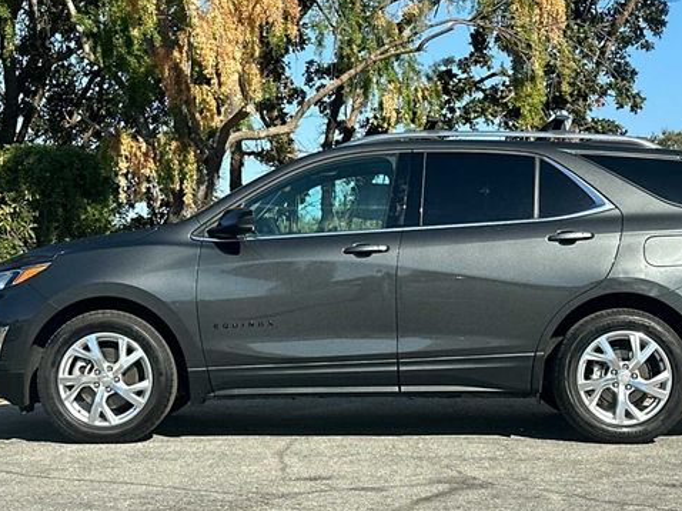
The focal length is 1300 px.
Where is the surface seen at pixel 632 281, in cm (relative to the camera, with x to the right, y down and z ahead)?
(178, 16, 790)

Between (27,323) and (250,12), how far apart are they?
732cm

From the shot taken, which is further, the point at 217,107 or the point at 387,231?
the point at 217,107

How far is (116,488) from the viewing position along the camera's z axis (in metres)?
6.73

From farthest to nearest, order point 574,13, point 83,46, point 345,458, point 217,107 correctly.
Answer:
point 574,13
point 83,46
point 217,107
point 345,458

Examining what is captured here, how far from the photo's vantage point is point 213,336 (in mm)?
8001

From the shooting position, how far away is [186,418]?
9.29 m

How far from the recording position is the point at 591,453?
7.68 m

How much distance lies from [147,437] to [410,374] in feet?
5.66

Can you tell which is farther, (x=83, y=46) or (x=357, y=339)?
(x=83, y=46)

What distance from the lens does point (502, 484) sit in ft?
22.2

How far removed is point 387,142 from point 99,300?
209 cm

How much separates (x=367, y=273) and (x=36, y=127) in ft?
55.9

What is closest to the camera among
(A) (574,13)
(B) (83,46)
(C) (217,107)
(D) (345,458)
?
(D) (345,458)

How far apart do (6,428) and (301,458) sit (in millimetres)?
2466

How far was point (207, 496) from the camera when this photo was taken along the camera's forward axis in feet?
21.5

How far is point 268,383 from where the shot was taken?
7976 mm

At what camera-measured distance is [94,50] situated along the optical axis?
17.4 m

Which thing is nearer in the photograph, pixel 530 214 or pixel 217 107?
pixel 530 214

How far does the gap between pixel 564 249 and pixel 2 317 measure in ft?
11.6

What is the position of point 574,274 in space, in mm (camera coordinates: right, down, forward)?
(1425, 118, 7917)

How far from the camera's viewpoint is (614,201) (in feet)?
26.6

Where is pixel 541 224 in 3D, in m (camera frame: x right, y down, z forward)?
(1.24, -0.19, 8.05)
